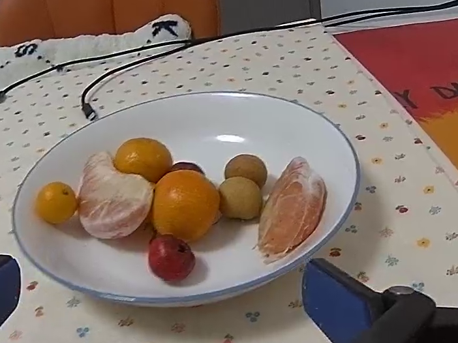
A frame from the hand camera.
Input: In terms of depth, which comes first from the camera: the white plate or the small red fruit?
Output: The small red fruit is closer.
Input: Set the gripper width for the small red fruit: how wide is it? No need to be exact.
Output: It's about 3 cm across.
